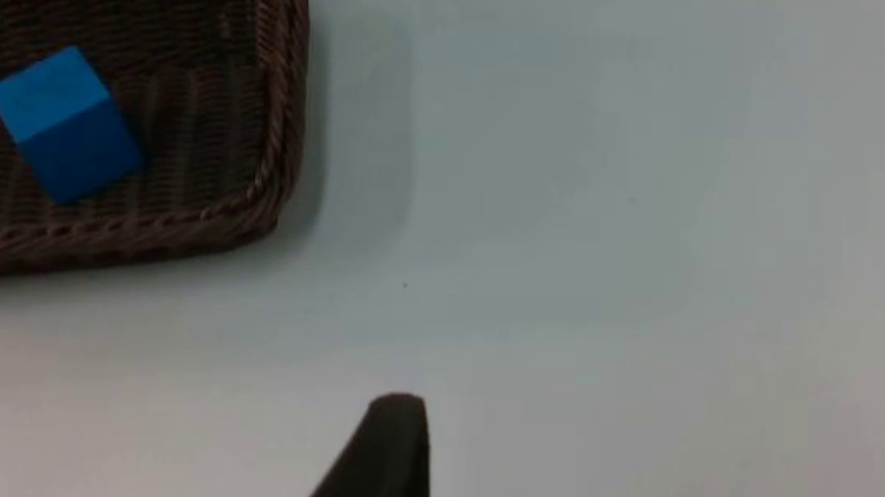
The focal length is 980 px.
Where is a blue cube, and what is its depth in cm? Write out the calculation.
Pixel: (57, 108)
Opposite edges: (32, 64), (99, 188)
Span in the image = sqrt((99 - 32)^2 + (188 - 64)^2) = 141 px
Actual span ≈ 7.0 cm
Depth = focal length * actual span / span in the image = 980 * 7.0 / 141 = 48.7 cm
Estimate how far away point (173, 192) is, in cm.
50.9
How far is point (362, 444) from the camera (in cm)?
9.9
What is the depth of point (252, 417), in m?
0.44
